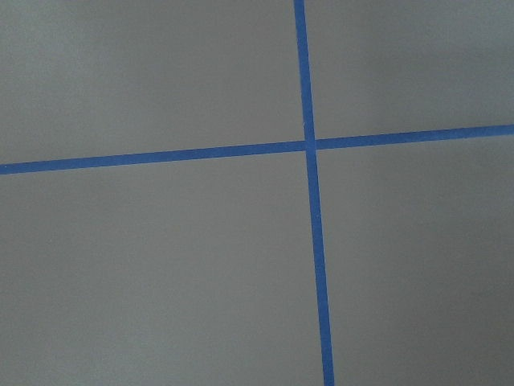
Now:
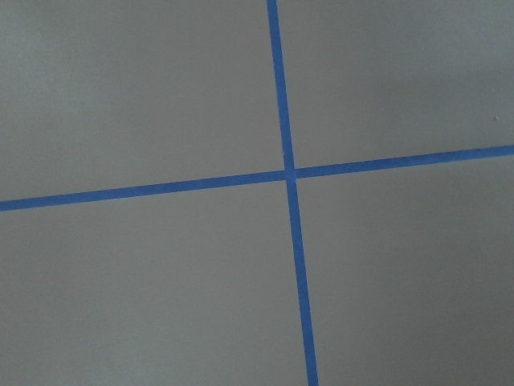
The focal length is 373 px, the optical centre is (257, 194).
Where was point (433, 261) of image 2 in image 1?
[453, 239]
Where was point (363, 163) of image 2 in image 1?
[385, 136]
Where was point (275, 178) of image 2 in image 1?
[294, 148]
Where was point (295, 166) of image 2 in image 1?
[316, 137]
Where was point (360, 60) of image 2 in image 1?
[386, 30]
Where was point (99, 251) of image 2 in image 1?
[110, 218]
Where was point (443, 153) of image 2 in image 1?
[468, 129]
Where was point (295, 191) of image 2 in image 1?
[314, 163]
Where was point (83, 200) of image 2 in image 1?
[95, 165]
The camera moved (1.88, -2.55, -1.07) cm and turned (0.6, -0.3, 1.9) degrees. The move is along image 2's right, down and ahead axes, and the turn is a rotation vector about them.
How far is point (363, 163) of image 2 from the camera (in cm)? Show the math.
Match in image 1: (385, 136)
Lens distortion: small
Without the rotation = (385, 136) rotated by (-0.6, 0.3, -1.9) degrees = (385, 136)
Disparity in y = 136 − 163 = -27 px
Pixels from centre = 136 − 194 = -58 px
Depth = (focal length × move down − pixels from centre × move ahead) ÷ disparity = (373 × (-2.55) − (-58) × (-1.07)) ÷ (-27) = (-951.15 − 62.06) ÷ (-27) = -1013.21 ÷ (-27) = 37.5 cm
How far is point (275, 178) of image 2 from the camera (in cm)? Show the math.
Match in image 1: (294, 148)
Lens distortion: small
Without the rotation = (294, 148) rotated by (-0.6, 0.3, -1.9) degrees = (294, 151)
Disparity in y = 151 − 178 = -27 px
Pixels from centre = 151 − 194 = -43 px
Depth = (focal length × move down − pixels from centre × move ahead) ÷ disparity = (373 × (-2.55) − (-43) × (-1.07)) ÷ (-27) = (-951.15 − 46.01) ÷ (-27) = -997.16 ÷ (-27) = 36.9 cm
